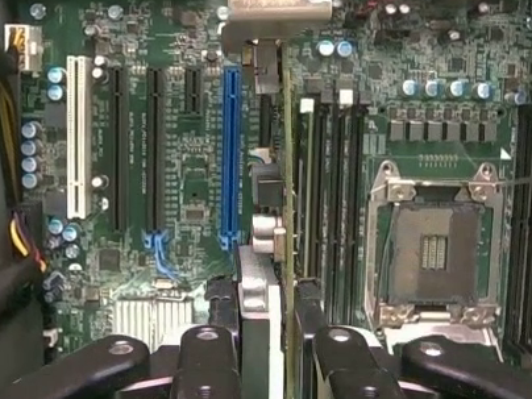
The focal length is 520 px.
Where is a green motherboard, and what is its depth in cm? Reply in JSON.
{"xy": [414, 86], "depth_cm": 27.6}
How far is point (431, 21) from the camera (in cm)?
28.0
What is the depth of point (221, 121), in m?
0.283
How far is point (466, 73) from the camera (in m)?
0.284
